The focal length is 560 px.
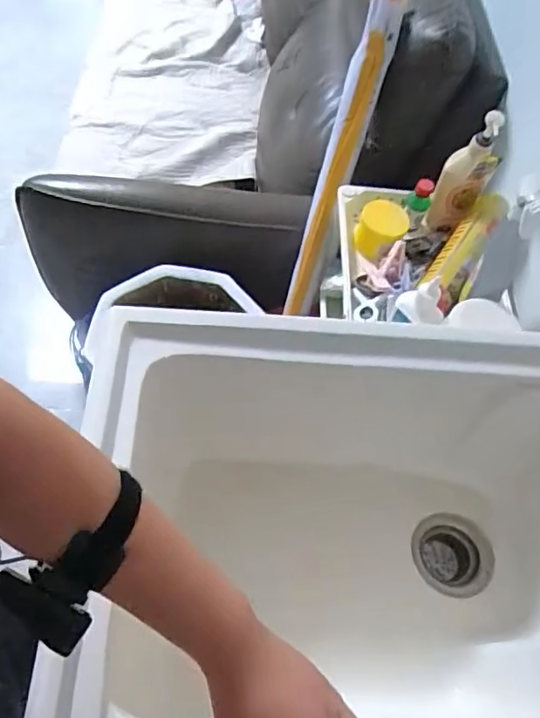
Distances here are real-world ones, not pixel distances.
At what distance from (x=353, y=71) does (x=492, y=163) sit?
1.155 ft

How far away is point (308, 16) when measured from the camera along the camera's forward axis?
1.746 metres

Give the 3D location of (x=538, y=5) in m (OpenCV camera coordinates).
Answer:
(0.495, -0.652, 1.067)

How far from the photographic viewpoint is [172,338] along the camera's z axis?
2.048 feet

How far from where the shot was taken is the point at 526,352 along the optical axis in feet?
2.179

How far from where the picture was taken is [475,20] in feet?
3.504

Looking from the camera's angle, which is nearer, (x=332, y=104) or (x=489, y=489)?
(x=489, y=489)

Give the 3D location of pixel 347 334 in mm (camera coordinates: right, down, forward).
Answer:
(88, -28, 642)

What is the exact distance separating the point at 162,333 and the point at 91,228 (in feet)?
2.108

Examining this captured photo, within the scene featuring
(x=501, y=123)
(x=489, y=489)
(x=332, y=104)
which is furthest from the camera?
(x=332, y=104)

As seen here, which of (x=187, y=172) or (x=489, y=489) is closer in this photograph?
(x=489, y=489)

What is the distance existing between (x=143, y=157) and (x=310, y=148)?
0.509 metres

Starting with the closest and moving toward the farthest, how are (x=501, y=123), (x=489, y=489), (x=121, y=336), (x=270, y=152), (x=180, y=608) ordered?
(x=180, y=608)
(x=121, y=336)
(x=489, y=489)
(x=501, y=123)
(x=270, y=152)

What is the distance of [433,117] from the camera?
1.127 meters

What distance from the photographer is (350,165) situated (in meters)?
1.073

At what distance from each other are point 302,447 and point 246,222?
1.902 ft

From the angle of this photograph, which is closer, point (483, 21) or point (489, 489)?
point (489, 489)

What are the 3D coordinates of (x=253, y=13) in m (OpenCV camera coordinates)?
(-0.058, -1.168, 1.921)

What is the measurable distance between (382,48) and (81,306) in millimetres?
841

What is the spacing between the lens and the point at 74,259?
1212 mm

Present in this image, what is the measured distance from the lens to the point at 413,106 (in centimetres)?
112.9

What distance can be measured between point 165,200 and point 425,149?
0.534 metres

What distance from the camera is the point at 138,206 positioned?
3.715 ft
